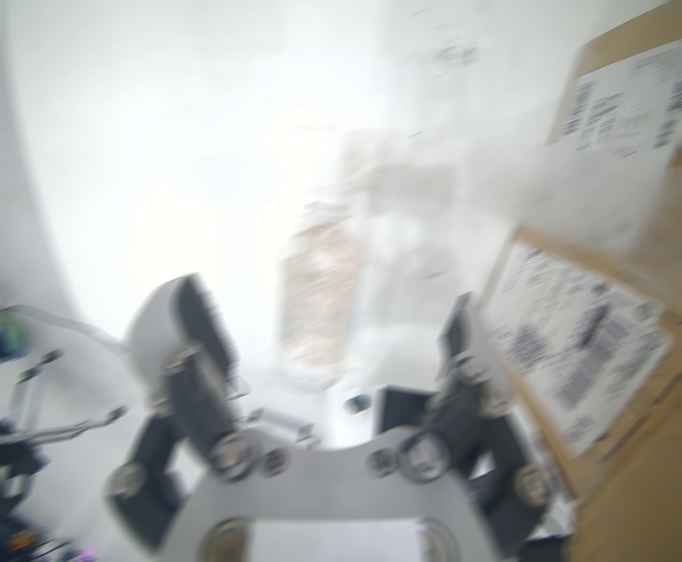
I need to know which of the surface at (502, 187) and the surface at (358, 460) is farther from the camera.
the surface at (502, 187)

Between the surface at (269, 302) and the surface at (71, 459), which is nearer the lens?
the surface at (269, 302)

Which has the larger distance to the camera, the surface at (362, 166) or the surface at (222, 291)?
the surface at (222, 291)

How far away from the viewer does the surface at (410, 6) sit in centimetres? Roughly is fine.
about 16 centimetres

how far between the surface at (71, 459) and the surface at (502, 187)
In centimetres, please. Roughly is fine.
about 274 centimetres

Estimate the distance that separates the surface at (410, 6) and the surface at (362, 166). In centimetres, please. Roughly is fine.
about 11 centimetres

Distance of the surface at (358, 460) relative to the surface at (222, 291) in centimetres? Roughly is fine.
about 25 centimetres

